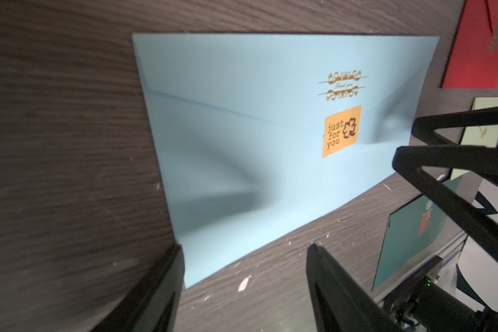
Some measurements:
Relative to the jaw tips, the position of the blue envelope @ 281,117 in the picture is higher.
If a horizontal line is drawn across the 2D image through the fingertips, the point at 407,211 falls above it.
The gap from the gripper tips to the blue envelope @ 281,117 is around 7 cm.
